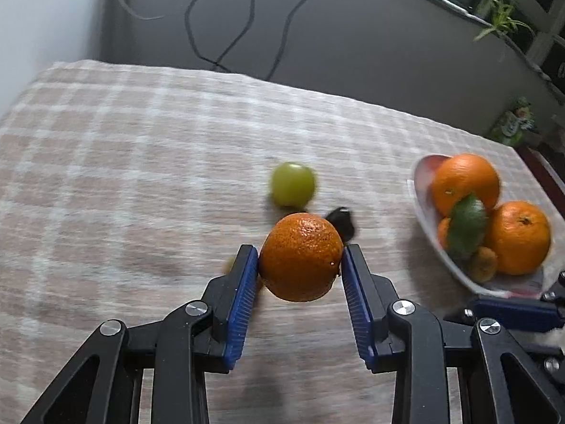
Suppose a camera move to centre the white floral plate at (x=502, y=285) is too large. Which side of centre will the white floral plate at (x=502, y=285) end up on, left or right?
left
Viewed upside down, would the small orange fruit at (x=299, y=261) look higher in the photo than the green fruit at (x=293, y=181)?
yes
Suppose a depth sensor read the green fruit at (x=293, y=181) as exactly as far away as the small orange fruit at (x=299, y=261), and the reading for the small orange fruit at (x=299, y=261) was accurate. Was the reading for the green fruit at (x=293, y=181) too high or too low?
too low
